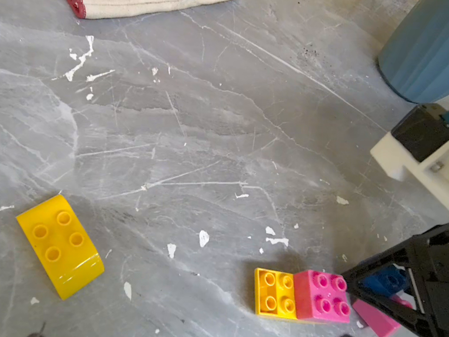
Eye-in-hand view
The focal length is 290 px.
### With the gripper opened to 24 mm, will the pink brick at pixel (318, 288) fit between the fingers?
No.

### how long the yellow oblong studded plastic brick at pixel (65, 249) in real life
Use mm.
60 mm.

